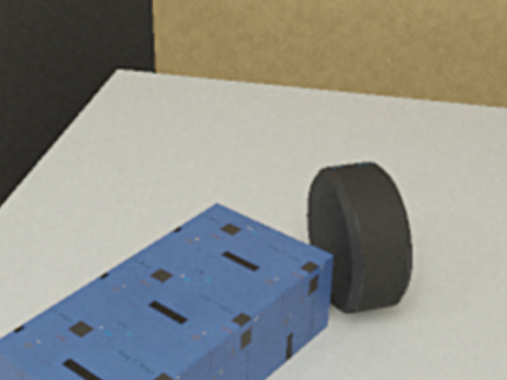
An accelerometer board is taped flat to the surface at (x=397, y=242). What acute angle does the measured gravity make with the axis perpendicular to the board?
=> 61°.
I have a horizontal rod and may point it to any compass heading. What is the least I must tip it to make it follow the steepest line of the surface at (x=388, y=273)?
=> 85°.
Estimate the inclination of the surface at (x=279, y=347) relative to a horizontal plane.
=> 90°.
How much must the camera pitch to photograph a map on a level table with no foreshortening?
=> 58°.
